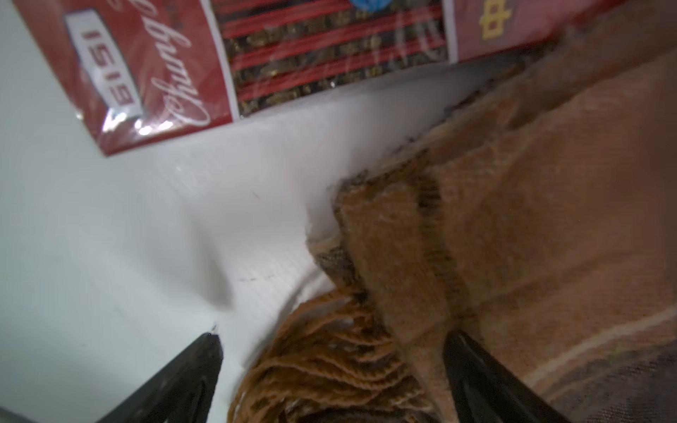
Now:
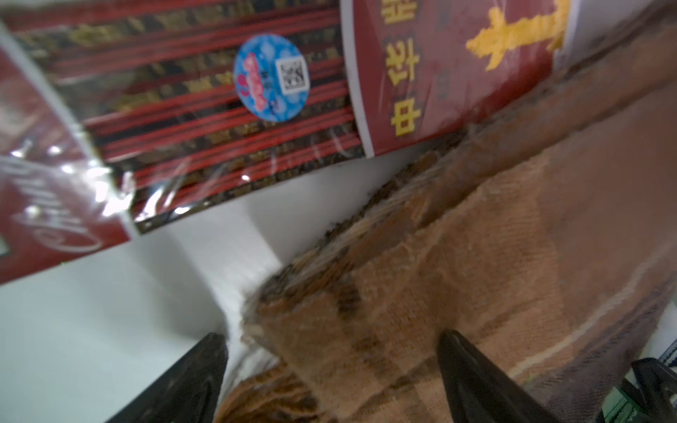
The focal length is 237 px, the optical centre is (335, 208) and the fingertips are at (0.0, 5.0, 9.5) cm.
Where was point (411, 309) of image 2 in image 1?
[487, 231]
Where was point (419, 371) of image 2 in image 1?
[488, 306]
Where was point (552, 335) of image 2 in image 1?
[650, 302]
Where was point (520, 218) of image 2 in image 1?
[619, 149]
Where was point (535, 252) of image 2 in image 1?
[634, 193]
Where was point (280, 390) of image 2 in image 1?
[341, 311]
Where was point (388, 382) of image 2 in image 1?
[456, 308]
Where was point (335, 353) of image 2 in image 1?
[409, 254]
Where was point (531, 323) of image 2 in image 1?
[624, 282]
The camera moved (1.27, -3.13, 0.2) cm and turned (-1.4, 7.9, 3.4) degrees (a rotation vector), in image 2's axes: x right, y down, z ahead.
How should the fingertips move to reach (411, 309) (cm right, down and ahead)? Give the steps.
Same point in image 1: (487, 231)
Lens distortion: small
Corrected for the turn = (487, 231) rotated by (1.4, -7.9, -3.4) degrees = (445, 216)
Disparity in y = 216 - 309 = -93 px
Pixels from centre = 216 - 208 = 8 px
Depth = (focal length × move down - pixels from centre × move ahead) / disparity = (237 × (-3.13) - 8 × 0.2) / (-93) = (-741.81 - 1.6) / (-93) = -743.41 / (-93) = 8.0 cm
Right of the camera ≈ 2.6 cm
Down from the camera ≈ 3.2 cm
Offset = (right, down, depth) - fingertips = (2.6, 3.2, 8.0) - (0.0, 5.0, 9.5) = (2.6, -1.8, -1.5) cm
Between the fingers? no
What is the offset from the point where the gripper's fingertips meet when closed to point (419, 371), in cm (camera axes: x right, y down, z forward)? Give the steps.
Same point in image 1: (488, 306)
Lens distortion: small
Corrected for the turn = (488, 306) rotated by (1.4, -7.9, -3.4) degrees = (449, 285)
Disparity in y = 285 - 371 = -86 px
Pixels from centre = 285 - 208 = 77 px
Depth = (focal length × move down - pixels from centre × move ahead) / disparity = (237 × (-3.13) - 77 × 0.2) / (-86) = (-741.81 - 15.4) / (-86) = -757.21 / (-86) = 8.8 cm
Right of the camera ≈ 3.1 cm
Down from the camera ≈ 5.7 cm
Offset = (right, down, depth) - fingertips = (3.1, 5.7, 8.8) - (0.0, 5.0, 9.5) = (3.1, 0.7, -0.7) cm
Between the fingers? maybe
